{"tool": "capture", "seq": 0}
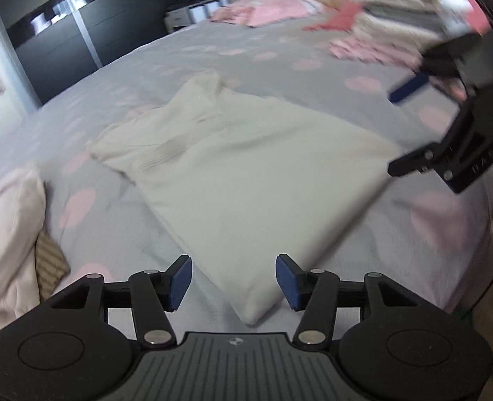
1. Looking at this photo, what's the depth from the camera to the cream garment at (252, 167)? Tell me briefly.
Around 272 millimeters.
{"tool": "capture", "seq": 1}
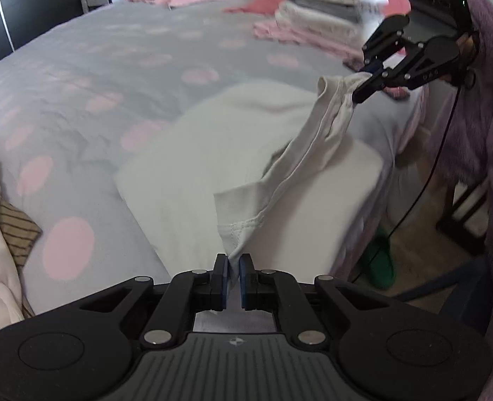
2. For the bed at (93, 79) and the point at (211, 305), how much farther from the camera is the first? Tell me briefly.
Approximately 347 millimeters.
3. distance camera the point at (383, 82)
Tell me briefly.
223 millimeters from the camera.
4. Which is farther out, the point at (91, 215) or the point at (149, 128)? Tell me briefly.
My answer is the point at (149, 128).
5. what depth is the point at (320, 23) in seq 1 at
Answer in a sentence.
The camera is 479 millimeters from the point at (320, 23) in seq 1.
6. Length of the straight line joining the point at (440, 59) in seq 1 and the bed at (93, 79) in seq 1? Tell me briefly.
581 millimeters
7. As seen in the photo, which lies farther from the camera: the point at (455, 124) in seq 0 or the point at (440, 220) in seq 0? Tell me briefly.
Looks like the point at (440, 220) in seq 0.
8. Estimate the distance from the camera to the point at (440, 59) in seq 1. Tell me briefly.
Close to 176 millimeters.
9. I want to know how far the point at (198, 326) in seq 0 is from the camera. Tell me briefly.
I'd say 187 millimeters.
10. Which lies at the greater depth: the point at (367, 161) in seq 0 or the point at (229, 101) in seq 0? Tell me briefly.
Farther: the point at (229, 101) in seq 0
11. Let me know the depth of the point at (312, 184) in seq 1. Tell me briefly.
220 millimeters.
